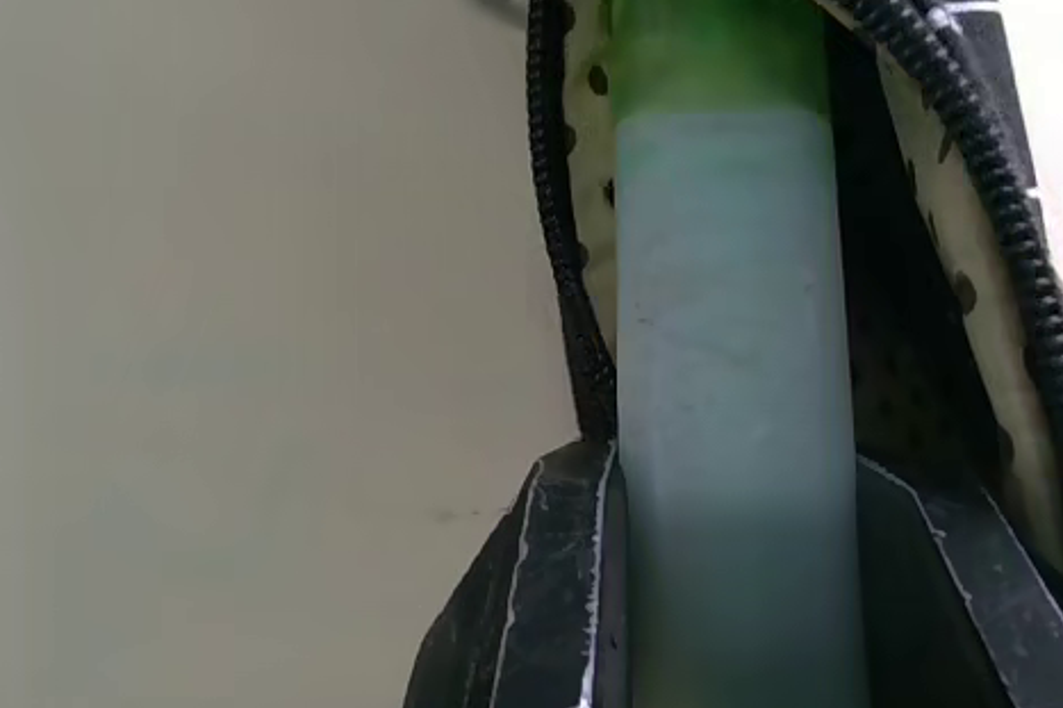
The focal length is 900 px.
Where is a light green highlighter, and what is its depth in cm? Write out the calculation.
Pixel: (729, 394)
Opposite edges: (618, 369), (848, 361)
Size in pixels = √((848 − 618)² + (369 − 361)²) = 230 px
Actual size ≈ 2.2 cm
Distance = focal length × actual size ÷ size in pixels = 900 × 2.2 ÷ 230 = 8.6 cm
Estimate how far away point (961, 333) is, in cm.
8.2
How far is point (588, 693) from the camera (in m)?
0.058
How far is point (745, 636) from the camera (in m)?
0.080
